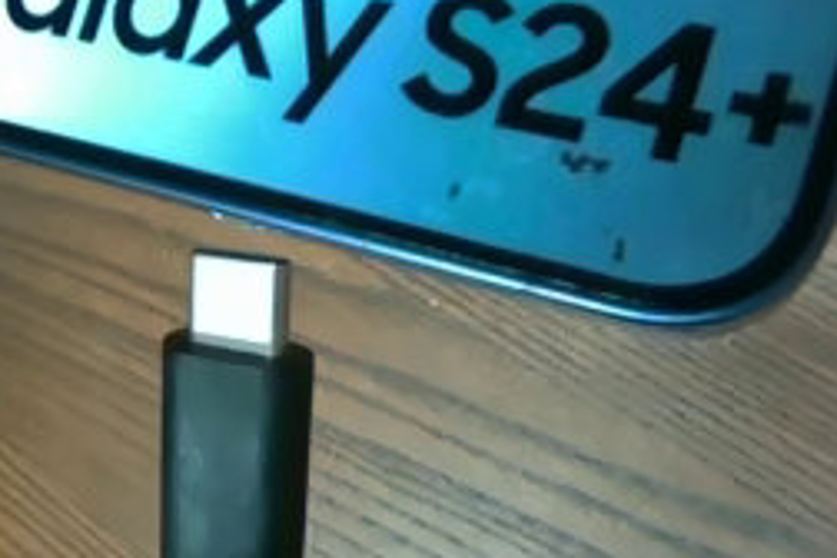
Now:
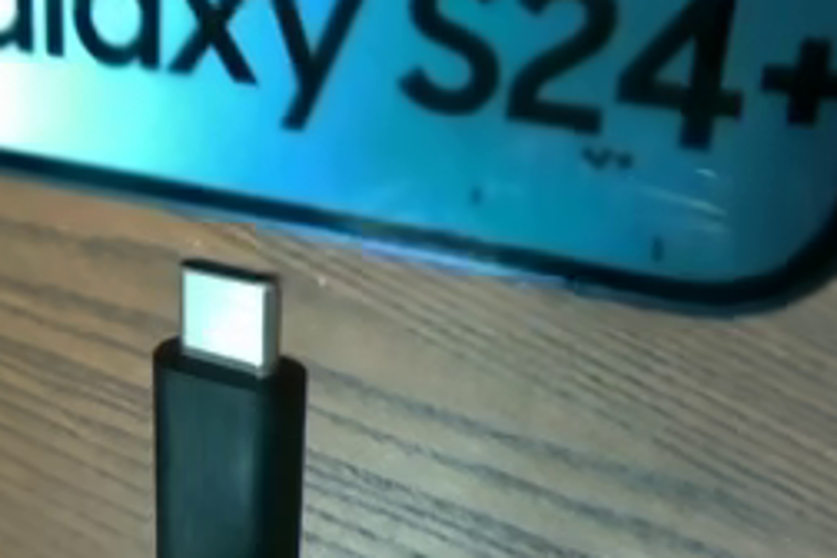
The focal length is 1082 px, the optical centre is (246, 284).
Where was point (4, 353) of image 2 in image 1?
[137, 347]
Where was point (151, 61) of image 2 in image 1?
moved
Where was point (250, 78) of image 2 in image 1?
moved
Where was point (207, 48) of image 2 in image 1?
moved
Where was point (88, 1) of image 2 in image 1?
moved
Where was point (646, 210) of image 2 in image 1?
moved
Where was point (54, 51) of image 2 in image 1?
moved
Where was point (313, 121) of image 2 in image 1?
moved
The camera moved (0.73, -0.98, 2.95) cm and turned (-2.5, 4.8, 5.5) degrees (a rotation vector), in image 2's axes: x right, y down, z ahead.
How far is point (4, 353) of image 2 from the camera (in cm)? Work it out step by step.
Same point in image 1: (137, 347)
Lens distortion: small
Corrected for the turn = (137, 347) rotated by (2.5, -4.8, -5.5) degrees = (49, 315)
Disparity in x = 49 − 4 = 45 px
Pixels from centre = 49 − 246 = -197 px
Depth = (focal length × move right − pixels from centre × move ahead) / disparity = (1082 × 0.73 − (-197) × 2.95) / 45 = (789.86 − (-581.15)) / 45 = 1371.01 / 45 = 30.5 cm
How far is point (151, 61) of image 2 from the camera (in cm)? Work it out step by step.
Same point in image 1: it moved, so can't triangulate
Estimated depth ≈ 7.6 cm
